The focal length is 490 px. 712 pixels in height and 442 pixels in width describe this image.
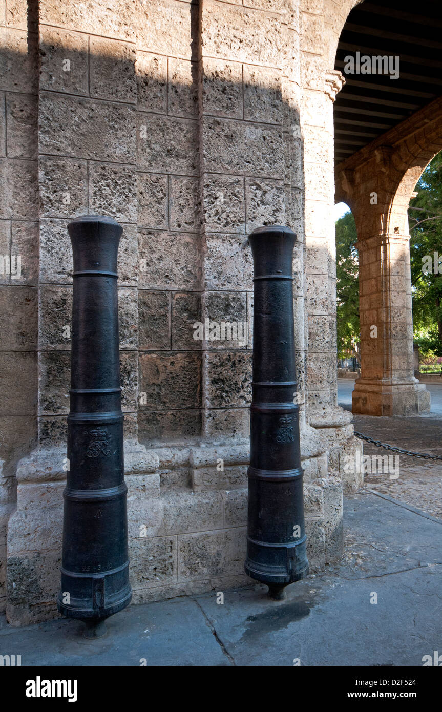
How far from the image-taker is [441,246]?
62.2 ft

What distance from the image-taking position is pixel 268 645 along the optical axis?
2.23 meters

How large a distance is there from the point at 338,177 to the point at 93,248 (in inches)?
444

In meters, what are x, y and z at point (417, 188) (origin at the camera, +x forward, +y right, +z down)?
(20.00, 8.07, -6.86)

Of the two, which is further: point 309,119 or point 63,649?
point 309,119

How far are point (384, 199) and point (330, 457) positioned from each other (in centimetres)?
820

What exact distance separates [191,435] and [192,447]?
153 mm

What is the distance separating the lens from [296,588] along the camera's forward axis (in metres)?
2.84

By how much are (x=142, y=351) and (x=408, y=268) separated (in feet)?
31.7

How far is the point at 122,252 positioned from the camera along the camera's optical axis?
2.88 metres

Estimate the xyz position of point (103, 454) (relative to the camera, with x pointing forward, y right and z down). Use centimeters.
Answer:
(224, -54, 45)

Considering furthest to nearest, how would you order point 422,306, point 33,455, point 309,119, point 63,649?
point 422,306 > point 309,119 > point 33,455 > point 63,649

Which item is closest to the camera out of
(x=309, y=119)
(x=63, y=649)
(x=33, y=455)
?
(x=63, y=649)

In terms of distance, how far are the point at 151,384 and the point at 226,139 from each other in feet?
5.36

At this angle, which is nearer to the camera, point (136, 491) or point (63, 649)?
point (63, 649)

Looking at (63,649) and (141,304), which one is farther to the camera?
(141,304)

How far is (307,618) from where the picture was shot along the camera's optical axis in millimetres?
2484

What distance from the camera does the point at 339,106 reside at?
926 cm

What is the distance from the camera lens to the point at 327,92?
4711 millimetres

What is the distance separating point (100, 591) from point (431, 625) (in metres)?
1.62

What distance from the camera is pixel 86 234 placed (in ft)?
7.42

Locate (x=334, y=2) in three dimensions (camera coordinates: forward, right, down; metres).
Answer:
(4.62, 1.07, -3.35)

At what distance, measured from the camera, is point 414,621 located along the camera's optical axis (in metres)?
2.44
